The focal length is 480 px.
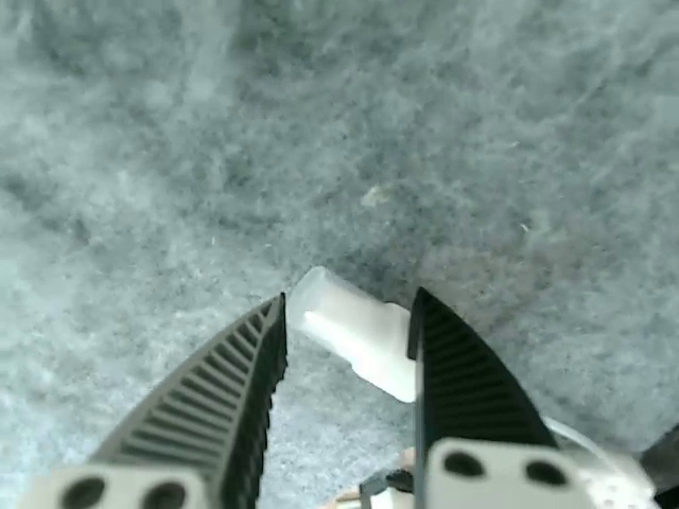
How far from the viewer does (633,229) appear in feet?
0.41

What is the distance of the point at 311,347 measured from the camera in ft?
0.45

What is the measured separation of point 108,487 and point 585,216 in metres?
0.12

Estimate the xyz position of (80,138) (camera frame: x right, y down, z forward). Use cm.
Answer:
(-5.2, -2.3, 10.1)

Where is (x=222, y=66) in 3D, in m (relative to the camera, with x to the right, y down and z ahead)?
(-0.021, -0.036, 0.095)

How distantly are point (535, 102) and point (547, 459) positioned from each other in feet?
0.23

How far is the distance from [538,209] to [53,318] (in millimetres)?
127

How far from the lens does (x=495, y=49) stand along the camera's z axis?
97mm

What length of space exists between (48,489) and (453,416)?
6.5 cm

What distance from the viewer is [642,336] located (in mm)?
149

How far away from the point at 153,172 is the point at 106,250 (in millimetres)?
25

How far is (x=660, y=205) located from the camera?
0.400ft

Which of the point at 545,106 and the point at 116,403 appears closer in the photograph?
the point at 545,106

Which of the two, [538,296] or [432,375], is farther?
[538,296]

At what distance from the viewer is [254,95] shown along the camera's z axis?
0.10m

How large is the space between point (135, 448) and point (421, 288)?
0.08m

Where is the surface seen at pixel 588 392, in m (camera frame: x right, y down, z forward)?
(0.085, 0.047, 0.160)

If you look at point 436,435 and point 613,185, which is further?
point 613,185

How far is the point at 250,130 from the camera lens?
103 millimetres

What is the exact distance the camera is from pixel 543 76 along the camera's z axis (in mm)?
101

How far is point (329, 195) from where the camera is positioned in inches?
4.45
